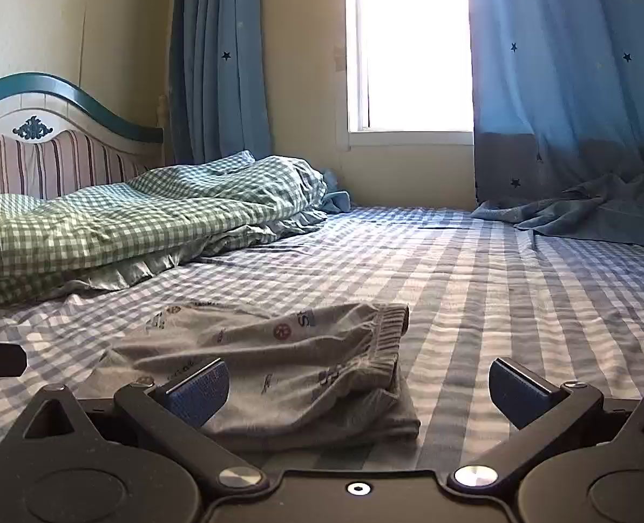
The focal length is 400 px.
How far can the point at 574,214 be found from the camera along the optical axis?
3.004ft

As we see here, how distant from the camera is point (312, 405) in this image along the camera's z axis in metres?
0.25

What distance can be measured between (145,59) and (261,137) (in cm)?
69.3

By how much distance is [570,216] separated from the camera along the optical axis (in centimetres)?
91.2

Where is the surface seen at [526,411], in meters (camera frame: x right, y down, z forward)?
(0.056, 0.042, 0.097)

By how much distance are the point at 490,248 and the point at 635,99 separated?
3.119 ft

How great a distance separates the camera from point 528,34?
1.11 m

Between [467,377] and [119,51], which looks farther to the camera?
[119,51]

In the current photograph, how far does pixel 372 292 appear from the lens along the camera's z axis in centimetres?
56.4

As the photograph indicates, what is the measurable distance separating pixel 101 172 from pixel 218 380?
1.50m

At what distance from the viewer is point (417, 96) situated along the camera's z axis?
55.22 inches

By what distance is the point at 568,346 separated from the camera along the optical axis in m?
0.36

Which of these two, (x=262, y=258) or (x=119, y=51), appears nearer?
(x=262, y=258)

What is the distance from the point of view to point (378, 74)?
4.718 feet

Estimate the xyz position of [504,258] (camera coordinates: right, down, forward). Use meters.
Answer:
(0.343, -0.005, 0.706)

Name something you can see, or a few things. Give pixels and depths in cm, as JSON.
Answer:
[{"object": "pants", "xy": [278, 361], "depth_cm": 32.5}, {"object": "headboard", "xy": [29, 151], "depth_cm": 103.1}, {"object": "quilt", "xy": [137, 221], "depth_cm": 71.3}]

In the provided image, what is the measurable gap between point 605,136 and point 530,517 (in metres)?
1.49

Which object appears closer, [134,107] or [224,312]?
[224,312]
